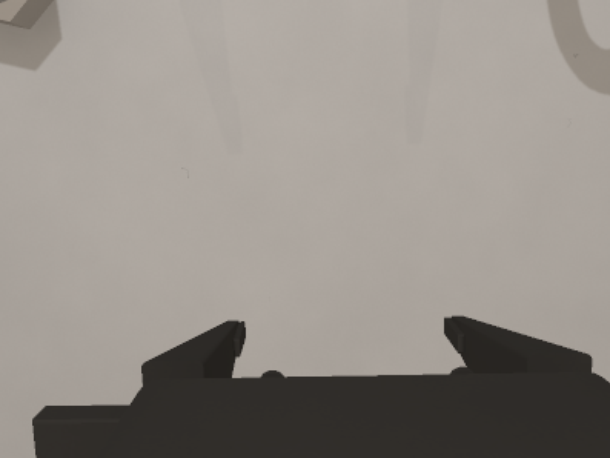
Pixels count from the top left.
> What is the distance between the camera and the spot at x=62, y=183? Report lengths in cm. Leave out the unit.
19.1
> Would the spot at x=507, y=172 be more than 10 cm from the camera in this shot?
Yes.
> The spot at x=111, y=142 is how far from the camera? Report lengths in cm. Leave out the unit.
18.9
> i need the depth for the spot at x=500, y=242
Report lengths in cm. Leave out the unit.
19.9
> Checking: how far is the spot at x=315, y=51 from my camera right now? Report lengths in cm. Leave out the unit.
18.5
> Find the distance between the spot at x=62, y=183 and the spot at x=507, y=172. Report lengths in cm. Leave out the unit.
16.5
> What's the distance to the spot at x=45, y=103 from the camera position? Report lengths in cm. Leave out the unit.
18.6
